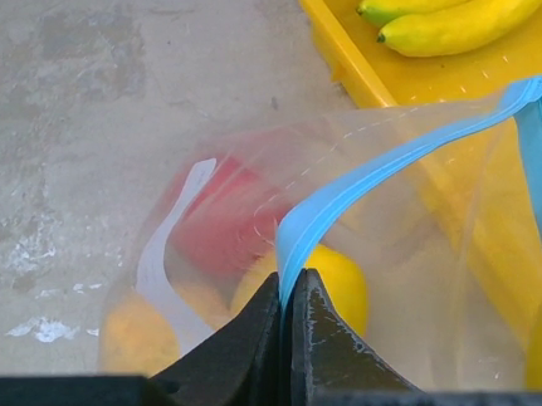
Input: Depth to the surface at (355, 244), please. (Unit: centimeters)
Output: 38.0 cm
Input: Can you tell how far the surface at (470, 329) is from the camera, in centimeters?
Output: 36.6 cm
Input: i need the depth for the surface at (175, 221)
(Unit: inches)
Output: 14.8 in
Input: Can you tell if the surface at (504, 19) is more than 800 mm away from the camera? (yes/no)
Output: no
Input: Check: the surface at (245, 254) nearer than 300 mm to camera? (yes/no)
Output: no
